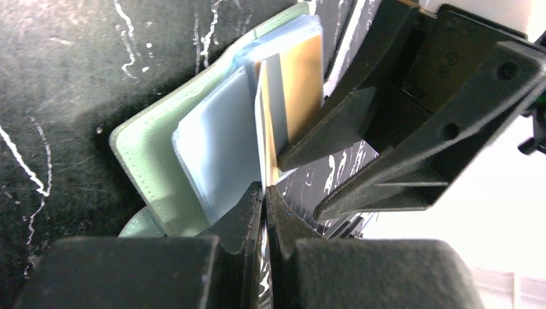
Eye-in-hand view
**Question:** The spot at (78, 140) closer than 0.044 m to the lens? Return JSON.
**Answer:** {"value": false}

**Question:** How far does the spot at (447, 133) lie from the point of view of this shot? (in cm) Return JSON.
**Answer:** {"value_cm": 13.7}

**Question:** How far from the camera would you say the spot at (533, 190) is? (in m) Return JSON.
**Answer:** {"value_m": 0.544}

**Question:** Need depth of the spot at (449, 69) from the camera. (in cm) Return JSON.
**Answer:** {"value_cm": 15.3}

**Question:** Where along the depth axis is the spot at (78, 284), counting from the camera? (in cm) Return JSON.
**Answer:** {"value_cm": 3.0}

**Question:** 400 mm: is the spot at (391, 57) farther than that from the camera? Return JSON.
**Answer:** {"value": false}

